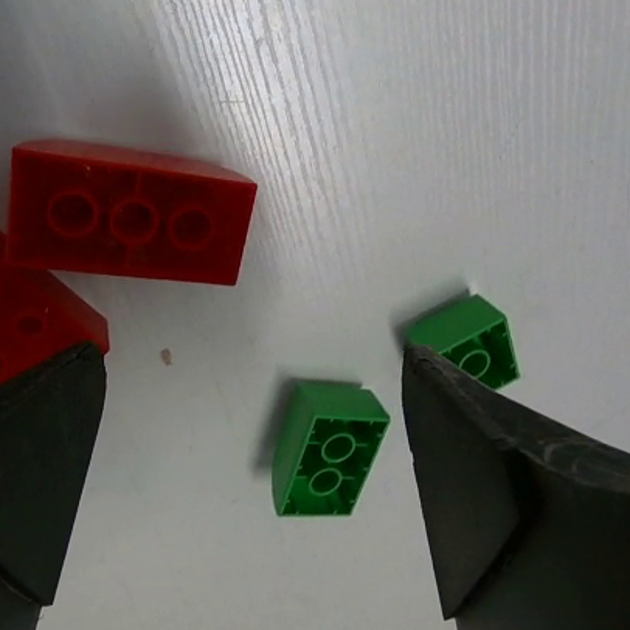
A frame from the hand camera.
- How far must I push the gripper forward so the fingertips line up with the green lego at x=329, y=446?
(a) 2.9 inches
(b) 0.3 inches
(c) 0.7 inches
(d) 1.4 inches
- c
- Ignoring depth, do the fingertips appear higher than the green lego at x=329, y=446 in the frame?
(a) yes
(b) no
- a
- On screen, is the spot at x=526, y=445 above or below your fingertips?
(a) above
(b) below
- b
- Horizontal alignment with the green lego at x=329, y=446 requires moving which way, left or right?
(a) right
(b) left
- a
